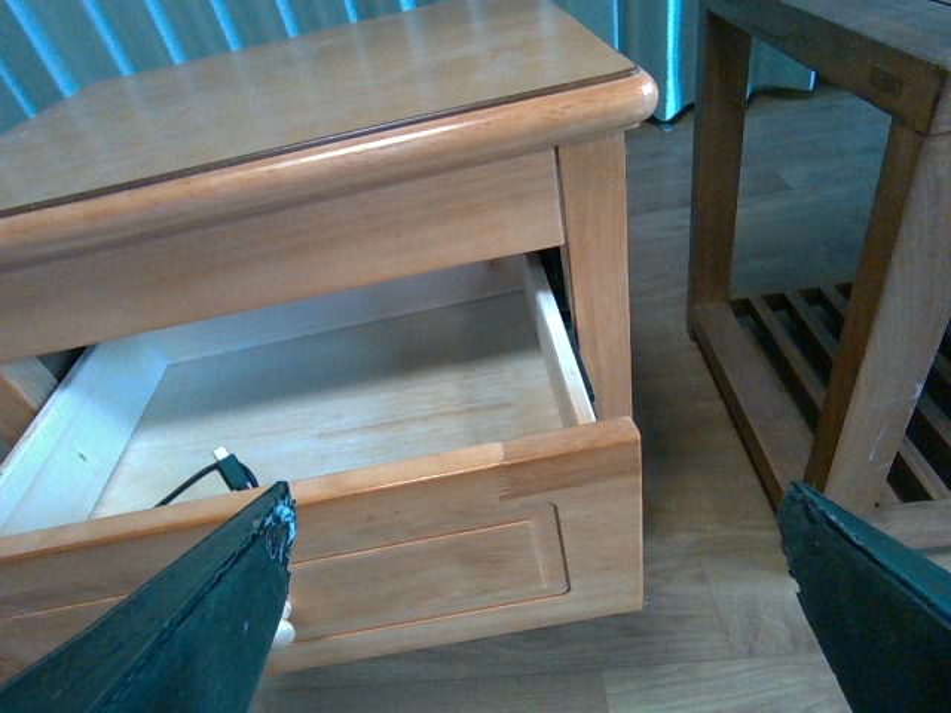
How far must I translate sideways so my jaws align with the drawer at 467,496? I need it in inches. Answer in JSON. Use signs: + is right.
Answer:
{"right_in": -0.5}
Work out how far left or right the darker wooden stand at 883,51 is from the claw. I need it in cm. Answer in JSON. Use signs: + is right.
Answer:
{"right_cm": 22.9}
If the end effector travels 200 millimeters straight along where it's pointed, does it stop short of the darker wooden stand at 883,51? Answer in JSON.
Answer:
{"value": true}
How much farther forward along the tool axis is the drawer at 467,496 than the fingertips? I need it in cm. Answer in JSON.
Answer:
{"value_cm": 11.5}
